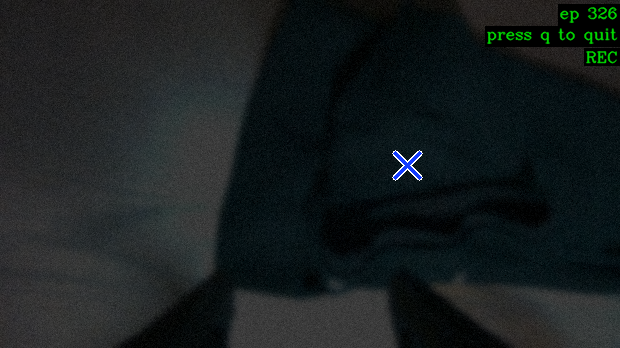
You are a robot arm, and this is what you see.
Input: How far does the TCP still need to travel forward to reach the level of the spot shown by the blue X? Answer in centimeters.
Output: 10.4 centimeters
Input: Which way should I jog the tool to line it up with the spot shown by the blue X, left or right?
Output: right
